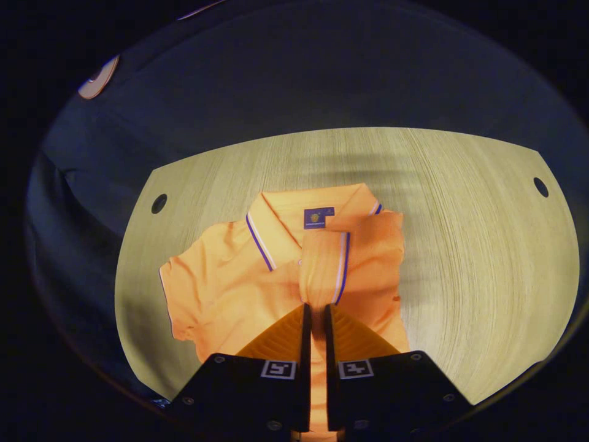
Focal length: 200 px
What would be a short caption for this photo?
Gripper over an orange polo shirt

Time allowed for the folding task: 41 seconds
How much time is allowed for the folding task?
41 seconds

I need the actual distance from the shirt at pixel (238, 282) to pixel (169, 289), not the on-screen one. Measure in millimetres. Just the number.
152

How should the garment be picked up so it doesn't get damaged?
Pinch the fabric gently and lift slowly so it doesn't stretch or snag.

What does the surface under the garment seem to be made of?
Wood or wood-effect laminate

